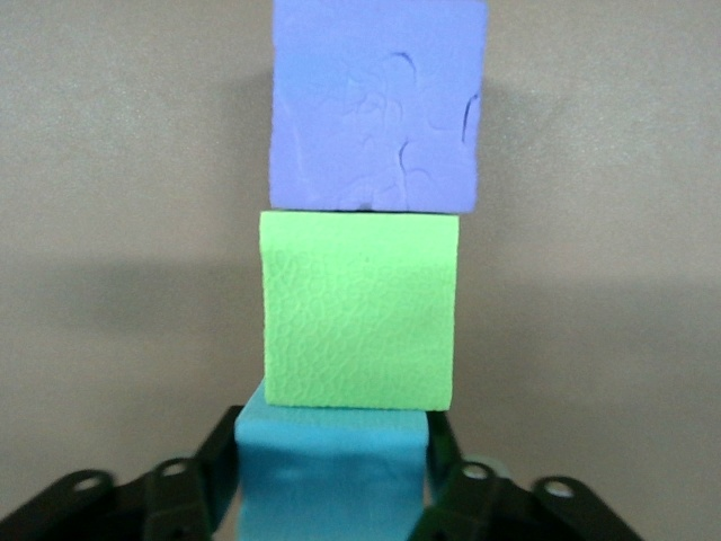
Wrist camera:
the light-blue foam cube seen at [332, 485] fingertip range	3.4 centimeters
